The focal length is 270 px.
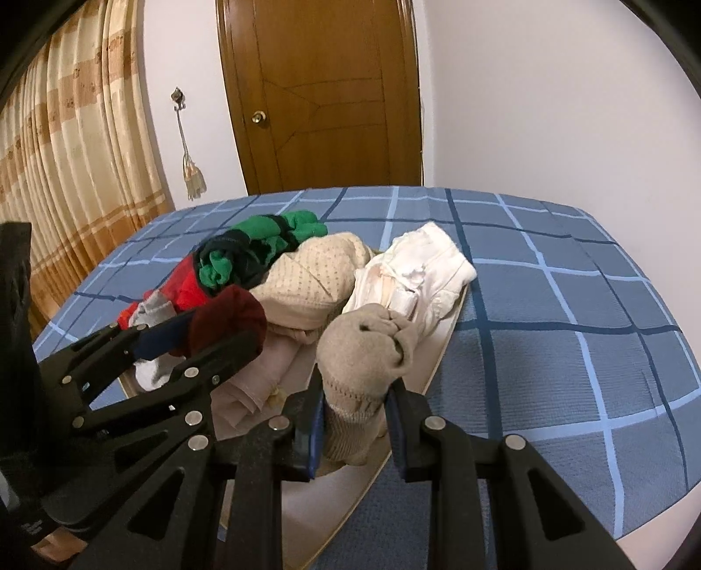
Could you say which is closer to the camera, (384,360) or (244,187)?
(384,360)

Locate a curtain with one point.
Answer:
(66, 154)

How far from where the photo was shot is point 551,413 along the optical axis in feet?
0.476

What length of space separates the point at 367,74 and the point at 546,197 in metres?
0.979

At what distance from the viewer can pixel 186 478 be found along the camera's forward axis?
0.049 meters

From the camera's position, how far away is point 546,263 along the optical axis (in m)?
0.279

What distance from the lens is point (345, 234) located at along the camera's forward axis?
24.0 cm

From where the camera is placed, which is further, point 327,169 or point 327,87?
point 327,169

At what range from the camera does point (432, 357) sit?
195 millimetres

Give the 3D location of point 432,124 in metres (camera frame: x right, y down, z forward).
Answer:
(0.411, -0.919, 1.126)

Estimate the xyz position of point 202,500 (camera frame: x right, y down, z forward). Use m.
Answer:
(-0.038, 0.050, 0.045)

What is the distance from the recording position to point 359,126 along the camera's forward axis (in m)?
1.103

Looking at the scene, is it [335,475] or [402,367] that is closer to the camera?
[402,367]

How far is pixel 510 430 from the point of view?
145 mm

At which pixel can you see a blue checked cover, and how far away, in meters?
[548, 307], 0.224 meters

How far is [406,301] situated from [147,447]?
15.0cm

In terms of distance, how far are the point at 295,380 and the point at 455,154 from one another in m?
1.214

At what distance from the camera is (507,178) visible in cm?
71.8

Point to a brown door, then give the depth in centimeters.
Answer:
(324, 97), 97.6 centimeters

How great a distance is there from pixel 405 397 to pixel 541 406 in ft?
0.459
